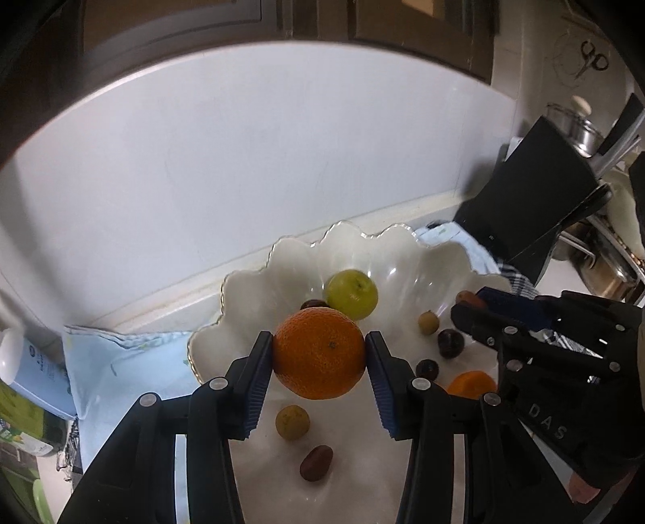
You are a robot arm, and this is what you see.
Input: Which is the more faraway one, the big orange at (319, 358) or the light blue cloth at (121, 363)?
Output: the light blue cloth
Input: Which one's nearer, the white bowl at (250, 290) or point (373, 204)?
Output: the white bowl at (250, 290)
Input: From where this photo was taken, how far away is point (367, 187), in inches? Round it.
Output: about 10 in
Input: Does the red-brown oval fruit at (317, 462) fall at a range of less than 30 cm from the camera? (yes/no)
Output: yes
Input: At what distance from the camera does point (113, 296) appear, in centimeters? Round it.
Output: about 18 cm
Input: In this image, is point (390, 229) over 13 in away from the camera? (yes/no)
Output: no
